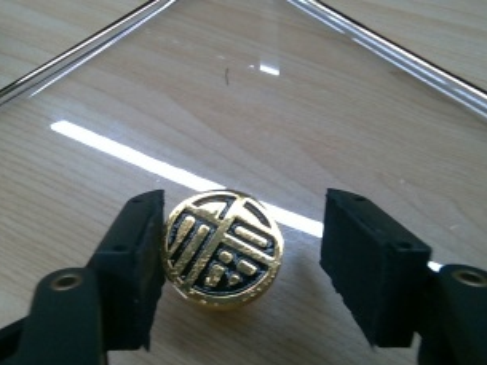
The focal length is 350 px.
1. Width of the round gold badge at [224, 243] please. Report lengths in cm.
3.0 cm
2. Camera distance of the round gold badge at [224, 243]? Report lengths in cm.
9.0 cm
